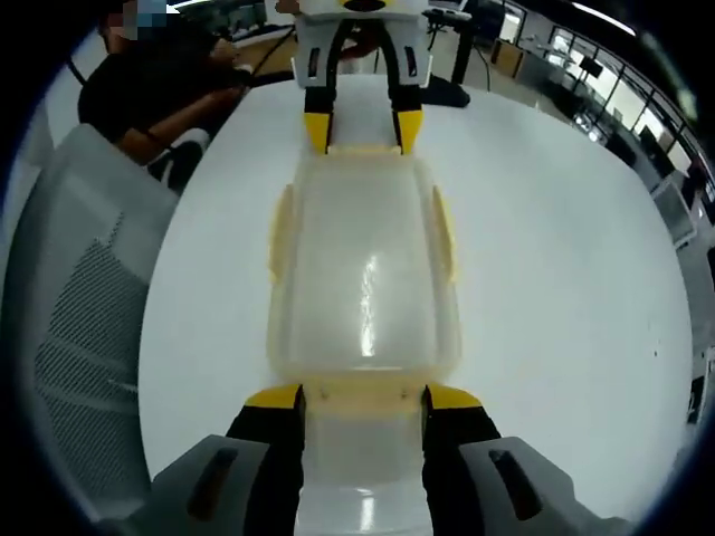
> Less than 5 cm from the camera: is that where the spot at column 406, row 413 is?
nope
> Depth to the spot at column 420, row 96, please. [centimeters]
13.7 cm
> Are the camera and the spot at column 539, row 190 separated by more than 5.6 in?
yep
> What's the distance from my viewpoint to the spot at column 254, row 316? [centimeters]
13.6 cm
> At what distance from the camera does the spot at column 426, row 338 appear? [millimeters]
129 mm
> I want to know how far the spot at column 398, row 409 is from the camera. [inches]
4.2 in
